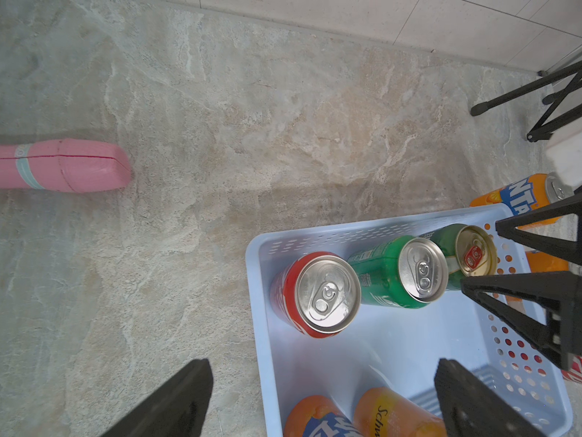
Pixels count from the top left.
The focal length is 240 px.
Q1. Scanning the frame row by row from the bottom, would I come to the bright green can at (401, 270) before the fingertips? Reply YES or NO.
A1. NO

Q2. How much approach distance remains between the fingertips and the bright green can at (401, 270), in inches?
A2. around 4.2 in

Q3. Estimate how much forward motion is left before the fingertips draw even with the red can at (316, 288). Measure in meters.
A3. around 0.080 m

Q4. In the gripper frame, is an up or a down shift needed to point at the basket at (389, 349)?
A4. down

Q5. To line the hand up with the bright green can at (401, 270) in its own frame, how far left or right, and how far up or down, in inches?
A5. right 2.6 in, down 1.4 in

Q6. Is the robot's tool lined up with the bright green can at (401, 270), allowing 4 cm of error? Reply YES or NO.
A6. NO

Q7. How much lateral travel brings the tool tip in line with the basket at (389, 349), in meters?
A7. right 0.081 m

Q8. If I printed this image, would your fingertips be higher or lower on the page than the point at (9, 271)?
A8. lower

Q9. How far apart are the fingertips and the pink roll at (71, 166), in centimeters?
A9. around 26.2 cm

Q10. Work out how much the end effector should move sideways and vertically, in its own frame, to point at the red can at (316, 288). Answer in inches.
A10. left 0.2 in, down 1.2 in

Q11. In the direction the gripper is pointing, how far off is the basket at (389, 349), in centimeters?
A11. around 14.6 cm

